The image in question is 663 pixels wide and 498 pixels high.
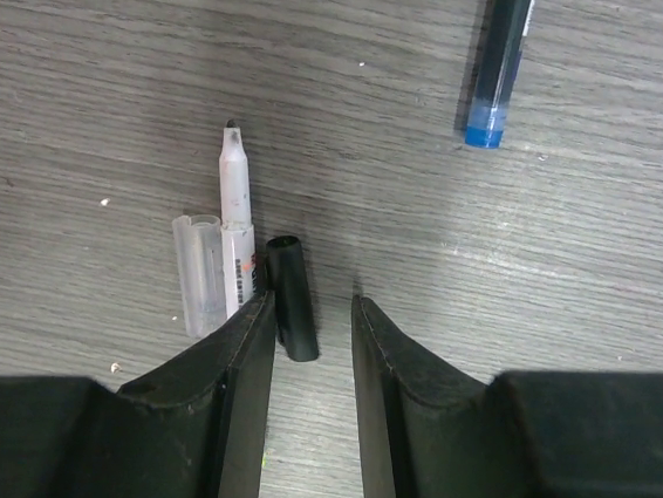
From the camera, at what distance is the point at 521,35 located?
113 millimetres

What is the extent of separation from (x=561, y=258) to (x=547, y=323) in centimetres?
2.4

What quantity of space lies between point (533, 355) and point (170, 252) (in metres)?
0.13

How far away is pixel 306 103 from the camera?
0.13 metres

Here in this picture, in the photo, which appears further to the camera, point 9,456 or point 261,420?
point 261,420

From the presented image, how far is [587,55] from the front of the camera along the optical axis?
0.12 meters

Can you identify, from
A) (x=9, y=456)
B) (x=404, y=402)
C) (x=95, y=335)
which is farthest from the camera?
(x=95, y=335)

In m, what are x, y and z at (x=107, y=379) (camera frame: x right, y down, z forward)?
(-0.085, 0.049, 0.169)

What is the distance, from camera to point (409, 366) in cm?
8.7

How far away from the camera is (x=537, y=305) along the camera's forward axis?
15.2cm

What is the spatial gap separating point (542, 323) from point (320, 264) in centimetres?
7.8

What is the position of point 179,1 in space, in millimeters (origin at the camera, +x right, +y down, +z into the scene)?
(-40, -65, 118)

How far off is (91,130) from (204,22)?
0.151ft

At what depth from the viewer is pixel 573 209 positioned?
0.14 metres

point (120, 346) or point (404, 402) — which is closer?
point (404, 402)

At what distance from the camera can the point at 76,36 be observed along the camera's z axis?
122 mm

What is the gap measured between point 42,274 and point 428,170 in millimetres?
132

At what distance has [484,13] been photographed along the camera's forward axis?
0.386 feet

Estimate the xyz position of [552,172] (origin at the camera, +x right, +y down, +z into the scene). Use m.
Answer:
(0.064, -0.022, 0.134)

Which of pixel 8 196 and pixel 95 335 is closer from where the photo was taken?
pixel 8 196

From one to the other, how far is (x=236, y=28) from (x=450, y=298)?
103 millimetres

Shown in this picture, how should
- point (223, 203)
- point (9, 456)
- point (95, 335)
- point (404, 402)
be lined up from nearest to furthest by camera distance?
point (9, 456) → point (404, 402) → point (223, 203) → point (95, 335)

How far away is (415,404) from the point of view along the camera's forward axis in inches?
2.35
